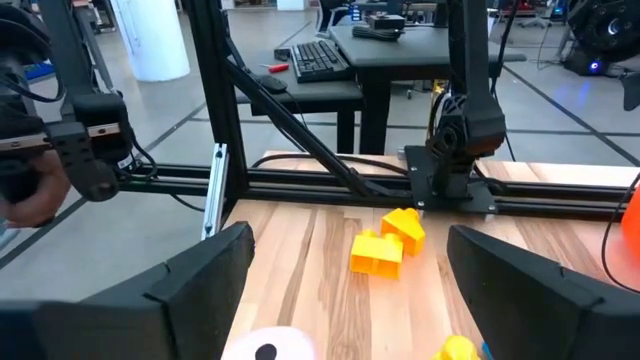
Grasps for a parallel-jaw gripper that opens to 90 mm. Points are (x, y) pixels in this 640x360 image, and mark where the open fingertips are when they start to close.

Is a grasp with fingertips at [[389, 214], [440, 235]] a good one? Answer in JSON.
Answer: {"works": false, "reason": "slips"}

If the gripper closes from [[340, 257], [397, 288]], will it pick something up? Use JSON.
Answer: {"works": false, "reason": "slips"}

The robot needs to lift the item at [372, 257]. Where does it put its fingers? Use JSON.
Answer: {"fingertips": [[372, 228], [428, 253]]}

